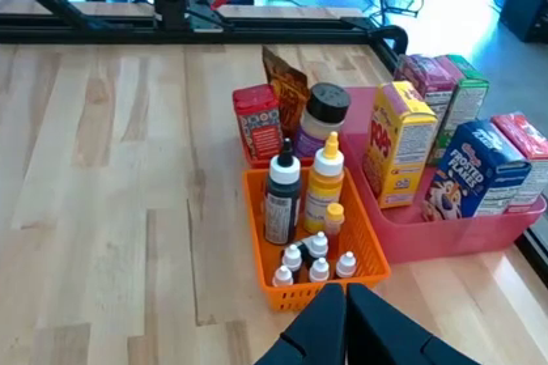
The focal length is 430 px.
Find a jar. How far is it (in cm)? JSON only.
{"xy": [322, 118], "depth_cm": 44.2}
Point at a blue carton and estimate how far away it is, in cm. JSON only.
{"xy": [481, 172], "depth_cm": 39.4}
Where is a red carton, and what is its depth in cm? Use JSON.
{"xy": [534, 145], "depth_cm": 40.2}
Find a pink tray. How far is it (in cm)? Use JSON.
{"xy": [415, 240], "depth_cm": 42.2}
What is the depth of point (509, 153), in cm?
38.3
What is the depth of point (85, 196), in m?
0.465
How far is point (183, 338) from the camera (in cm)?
36.9
